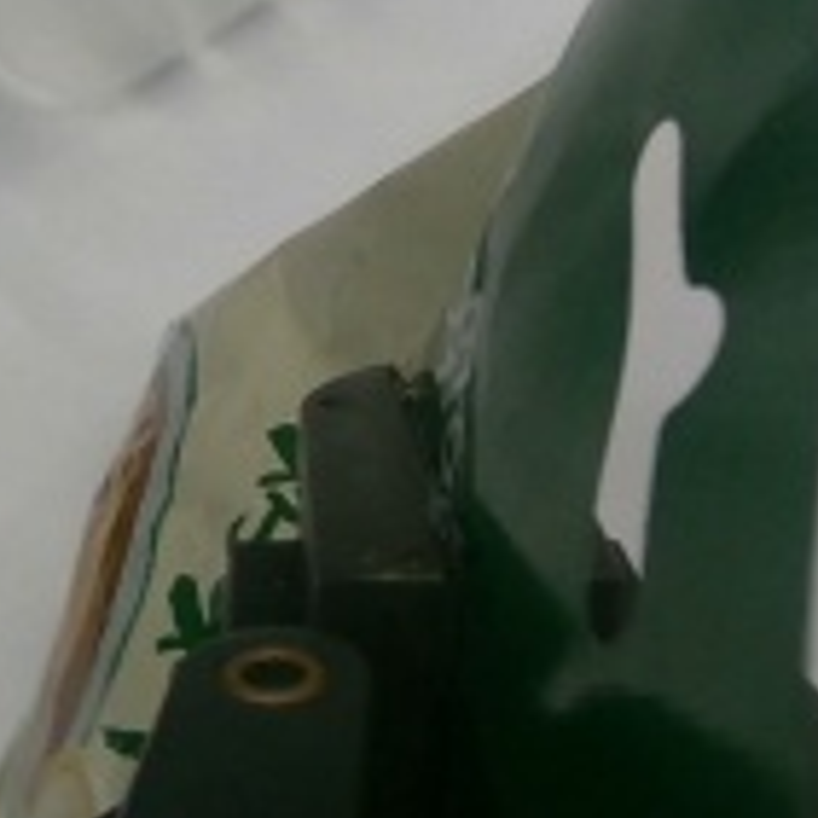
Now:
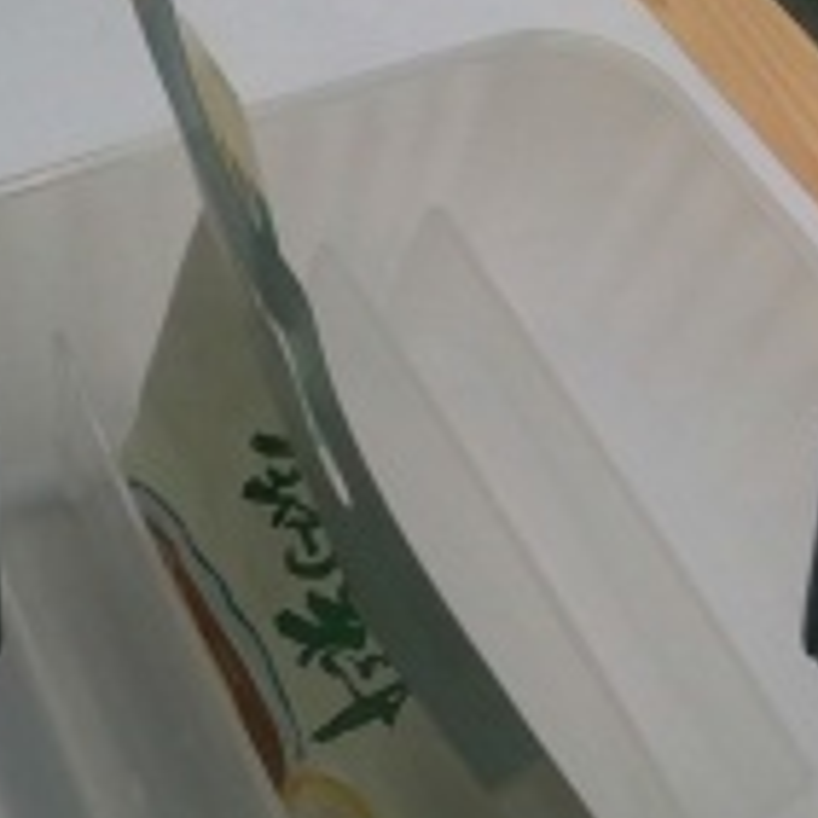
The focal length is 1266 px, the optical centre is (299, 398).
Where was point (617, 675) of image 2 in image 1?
out of view
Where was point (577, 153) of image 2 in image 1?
out of view
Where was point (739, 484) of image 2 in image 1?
out of view
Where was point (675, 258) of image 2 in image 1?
out of view
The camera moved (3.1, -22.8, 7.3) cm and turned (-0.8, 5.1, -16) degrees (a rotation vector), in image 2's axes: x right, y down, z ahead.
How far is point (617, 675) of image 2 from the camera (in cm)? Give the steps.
In image 1: out of view, so can't triangulate
Estimated depth ~ 23.8 cm
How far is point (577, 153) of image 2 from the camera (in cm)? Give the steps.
In image 1: out of view, so can't triangulate
Estimated depth ~ 24.9 cm
